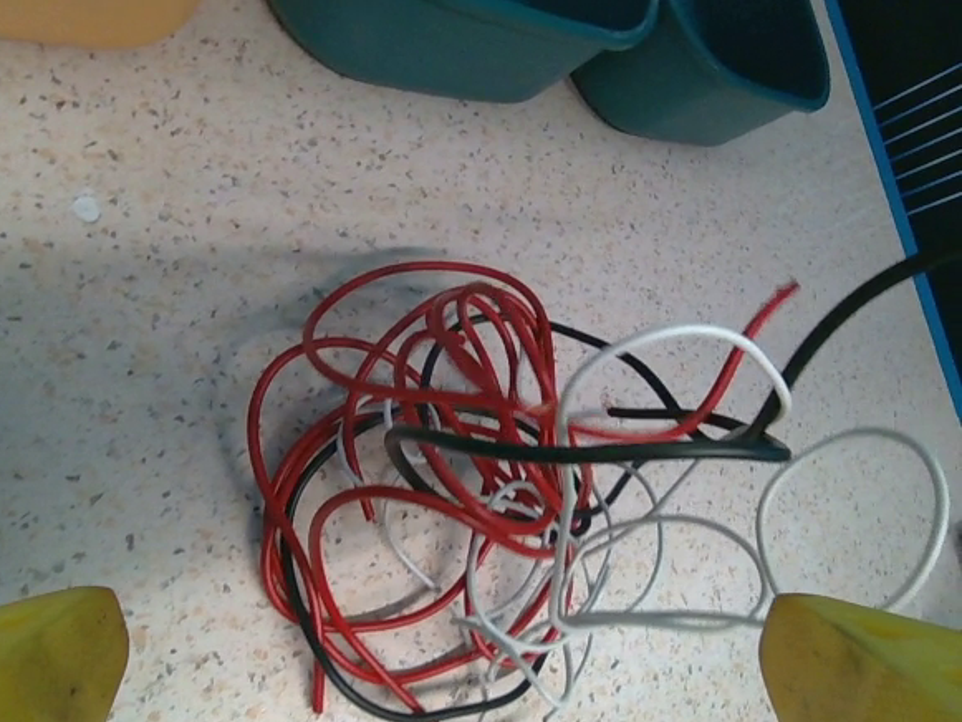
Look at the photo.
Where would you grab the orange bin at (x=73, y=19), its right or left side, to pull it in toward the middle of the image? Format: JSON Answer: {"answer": "right"}
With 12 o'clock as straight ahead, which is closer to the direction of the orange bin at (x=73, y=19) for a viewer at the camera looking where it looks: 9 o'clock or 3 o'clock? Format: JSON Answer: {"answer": "9 o'clock"}
